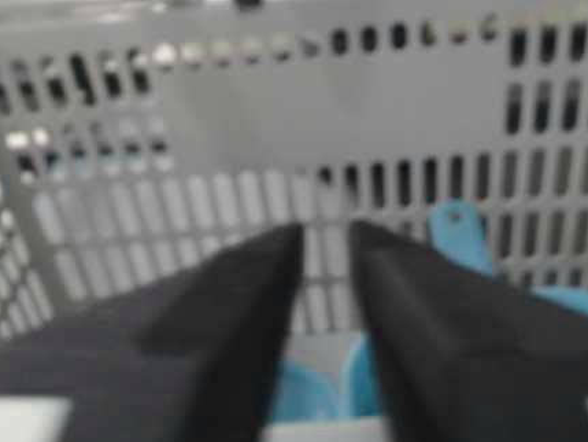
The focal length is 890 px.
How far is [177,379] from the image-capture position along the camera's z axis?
82 mm

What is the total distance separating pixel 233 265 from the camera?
0.121 metres

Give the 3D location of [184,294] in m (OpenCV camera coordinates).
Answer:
(-0.013, 0.009, 0.107)

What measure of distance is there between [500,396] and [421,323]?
21 mm

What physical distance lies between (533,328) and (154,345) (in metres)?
0.039

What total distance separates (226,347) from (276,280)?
3.2 cm

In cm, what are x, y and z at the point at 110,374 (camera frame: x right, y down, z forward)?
(-1.7, 1.4, 8.3)

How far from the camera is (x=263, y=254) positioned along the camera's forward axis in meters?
0.127

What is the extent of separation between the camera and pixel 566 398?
0.078m

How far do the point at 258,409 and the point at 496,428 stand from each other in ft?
0.169

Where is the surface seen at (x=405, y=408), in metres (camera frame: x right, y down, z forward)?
(0.015, 0.026, 0.123)

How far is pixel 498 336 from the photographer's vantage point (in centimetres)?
8.9

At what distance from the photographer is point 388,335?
12.3 cm

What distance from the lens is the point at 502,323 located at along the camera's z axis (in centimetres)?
9.4

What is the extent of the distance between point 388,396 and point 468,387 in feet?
0.175

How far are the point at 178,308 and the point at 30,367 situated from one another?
2.1cm

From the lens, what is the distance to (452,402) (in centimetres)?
7.9

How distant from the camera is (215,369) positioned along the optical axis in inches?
3.47
